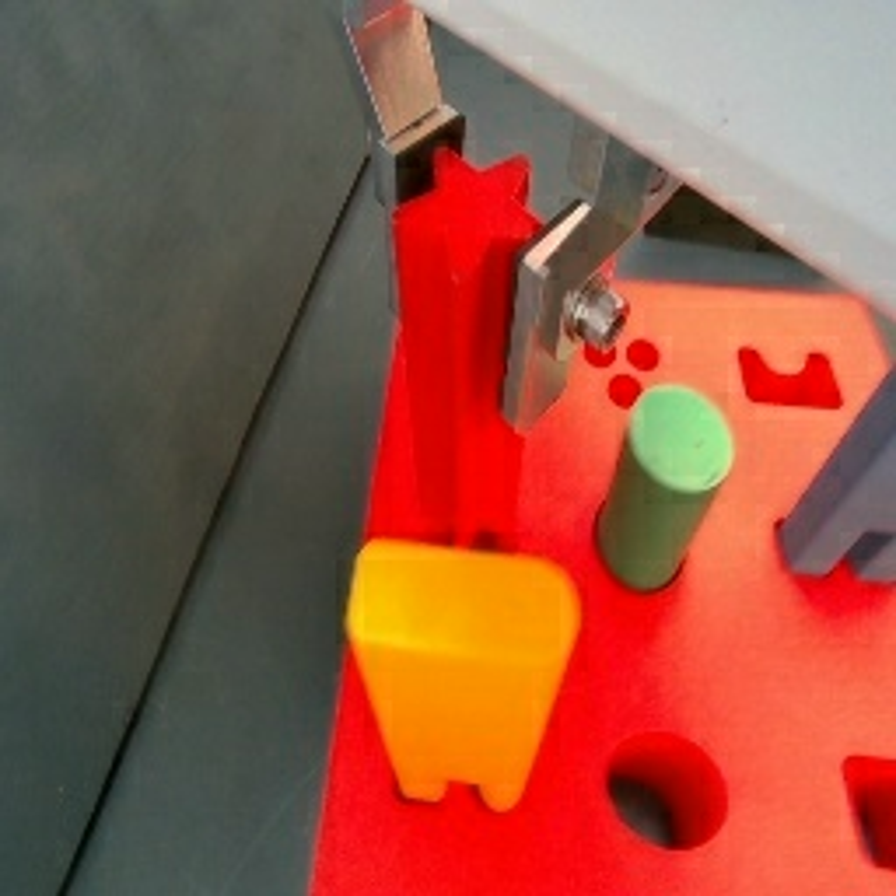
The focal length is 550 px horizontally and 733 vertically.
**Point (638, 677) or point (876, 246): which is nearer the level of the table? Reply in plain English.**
The one that's lower is point (638, 677).

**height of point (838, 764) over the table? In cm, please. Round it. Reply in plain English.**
Point (838, 764) is 5 centimetres above the table.

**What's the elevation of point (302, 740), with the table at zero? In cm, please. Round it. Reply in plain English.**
Point (302, 740) is 0 centimetres above the table.

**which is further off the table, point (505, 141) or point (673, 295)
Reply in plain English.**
Of point (505, 141) and point (673, 295), point (673, 295) is higher.

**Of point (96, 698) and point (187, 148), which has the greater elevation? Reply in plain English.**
The one that's higher is point (187, 148).

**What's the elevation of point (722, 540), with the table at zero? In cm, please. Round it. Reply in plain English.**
Relative to the table, the height of point (722, 540) is 5 centimetres.

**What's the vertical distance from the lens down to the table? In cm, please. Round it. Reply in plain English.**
The lens's height over the table is 24 centimetres.

